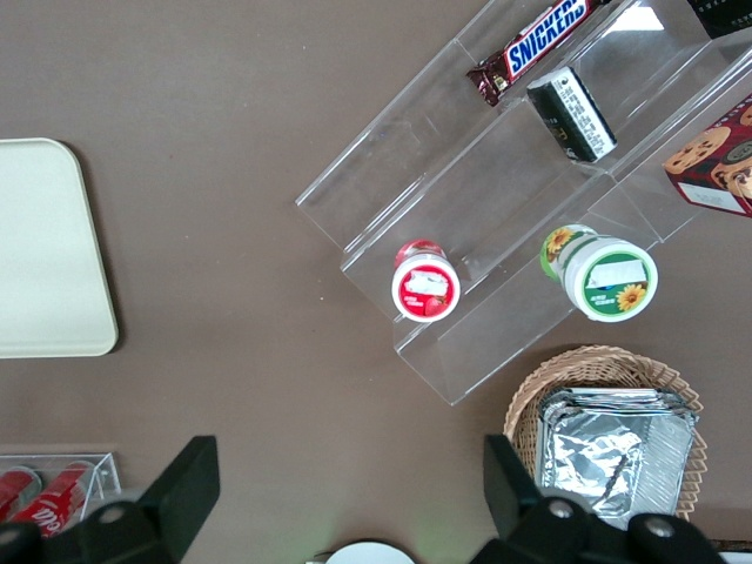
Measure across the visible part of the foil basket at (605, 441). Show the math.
True size: about 17.5 cm
Opposite edges: (537, 431), (684, 470)
Size in pixels = sqrt((684 - 537)^2 + (470 - 431)^2) = 152 px
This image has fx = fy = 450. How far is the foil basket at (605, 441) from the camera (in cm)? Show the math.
Distance = focal length * true size / size in pixels = 450 * 17.5 / 152 = 51.8 cm
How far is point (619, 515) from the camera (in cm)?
56.7
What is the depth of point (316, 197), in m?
0.517
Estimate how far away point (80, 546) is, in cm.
8.8
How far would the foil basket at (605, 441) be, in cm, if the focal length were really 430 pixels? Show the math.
Distance = focal length * true size / size in pixels = 430 * 17.5 / 152 = 49.5 cm
